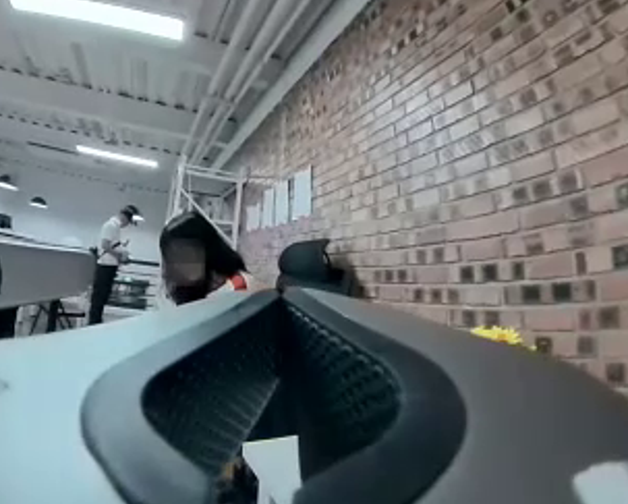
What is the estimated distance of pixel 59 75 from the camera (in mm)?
2511

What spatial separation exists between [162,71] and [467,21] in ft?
9.72

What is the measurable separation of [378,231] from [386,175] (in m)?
0.21

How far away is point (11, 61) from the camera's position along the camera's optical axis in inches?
84.15

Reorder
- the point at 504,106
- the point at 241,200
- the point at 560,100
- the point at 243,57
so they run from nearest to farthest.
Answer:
the point at 560,100, the point at 504,106, the point at 243,57, the point at 241,200

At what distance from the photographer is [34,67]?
2306 mm

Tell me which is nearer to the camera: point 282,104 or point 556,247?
point 556,247

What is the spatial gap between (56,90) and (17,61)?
1.902 feet

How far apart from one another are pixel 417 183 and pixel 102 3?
1802 mm

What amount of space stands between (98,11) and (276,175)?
5.080 feet

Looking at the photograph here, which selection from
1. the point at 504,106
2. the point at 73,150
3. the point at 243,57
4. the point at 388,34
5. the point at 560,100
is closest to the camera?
the point at 560,100

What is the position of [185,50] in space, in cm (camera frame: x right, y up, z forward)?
(-106.3, 157.2, 204.5)

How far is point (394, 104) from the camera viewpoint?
1.09m

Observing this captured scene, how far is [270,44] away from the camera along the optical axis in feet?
5.82

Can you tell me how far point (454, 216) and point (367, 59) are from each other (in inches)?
33.47

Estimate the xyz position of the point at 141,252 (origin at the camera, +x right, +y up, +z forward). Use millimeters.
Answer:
(-2603, -132, 4554)

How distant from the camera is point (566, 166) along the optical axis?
597mm

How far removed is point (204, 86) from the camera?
113.61 inches

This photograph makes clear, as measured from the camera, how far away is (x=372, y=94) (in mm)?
1216

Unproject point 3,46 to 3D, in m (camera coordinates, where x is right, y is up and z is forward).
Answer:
(-3.303, 1.801, 1.879)

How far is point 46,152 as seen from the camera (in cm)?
361.6

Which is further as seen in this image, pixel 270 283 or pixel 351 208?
pixel 270 283

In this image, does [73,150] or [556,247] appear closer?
[556,247]
